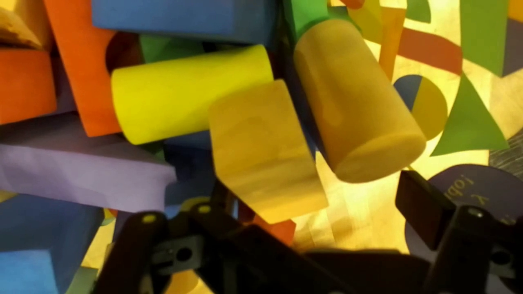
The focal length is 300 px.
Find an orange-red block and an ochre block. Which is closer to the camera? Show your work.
Orange-red block: pixel (88, 81), depth ≈ 15.6 cm
Ochre block: pixel (262, 139), depth ≈ 12.3 cm
Comparison: 12.3 < 15.6
Closer to the camera: ochre block
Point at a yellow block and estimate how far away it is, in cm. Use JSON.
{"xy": [187, 94], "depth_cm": 13.7}
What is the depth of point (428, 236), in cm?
13.1
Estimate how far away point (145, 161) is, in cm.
16.4
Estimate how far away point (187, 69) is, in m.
0.14
